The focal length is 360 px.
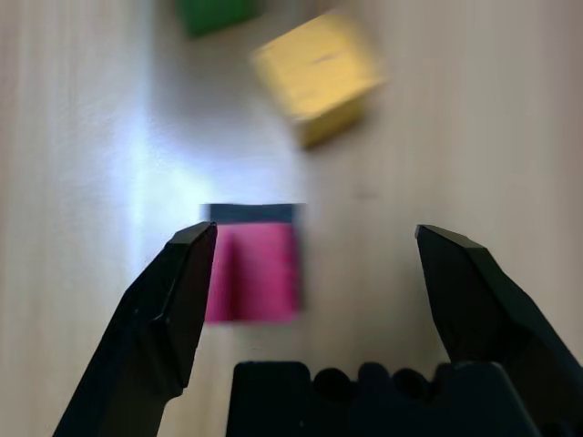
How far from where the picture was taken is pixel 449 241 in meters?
0.11

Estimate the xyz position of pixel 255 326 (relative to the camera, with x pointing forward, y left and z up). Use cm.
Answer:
(18.3, 1.6, -5.5)

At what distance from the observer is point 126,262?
18.4cm

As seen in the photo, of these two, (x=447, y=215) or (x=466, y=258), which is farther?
(x=447, y=215)

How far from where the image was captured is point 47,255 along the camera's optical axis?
18.2 cm

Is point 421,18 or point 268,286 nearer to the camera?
point 268,286

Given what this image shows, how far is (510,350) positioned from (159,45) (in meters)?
0.21

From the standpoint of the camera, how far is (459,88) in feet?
0.65

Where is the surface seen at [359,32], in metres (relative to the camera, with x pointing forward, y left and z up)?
(0.200, -0.041, 0.104)

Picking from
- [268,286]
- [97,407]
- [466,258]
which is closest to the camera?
[97,407]

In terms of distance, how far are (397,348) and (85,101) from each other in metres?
0.21

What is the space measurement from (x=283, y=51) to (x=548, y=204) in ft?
0.53

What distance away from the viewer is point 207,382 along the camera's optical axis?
0.18m

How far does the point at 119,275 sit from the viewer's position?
7.19 inches

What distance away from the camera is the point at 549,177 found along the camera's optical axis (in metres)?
0.19

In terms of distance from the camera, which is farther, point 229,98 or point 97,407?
point 229,98

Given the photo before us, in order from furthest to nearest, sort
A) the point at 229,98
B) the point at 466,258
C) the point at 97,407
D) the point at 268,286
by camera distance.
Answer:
the point at 229,98 → the point at 268,286 → the point at 466,258 → the point at 97,407

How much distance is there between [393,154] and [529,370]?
5.33 inches

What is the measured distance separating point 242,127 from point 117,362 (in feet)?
0.48

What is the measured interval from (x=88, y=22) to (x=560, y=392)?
25.0cm

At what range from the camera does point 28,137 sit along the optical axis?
18.8cm

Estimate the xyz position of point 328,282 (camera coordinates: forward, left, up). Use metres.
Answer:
(0.186, -0.021, -0.033)

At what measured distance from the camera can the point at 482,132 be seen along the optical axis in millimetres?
195
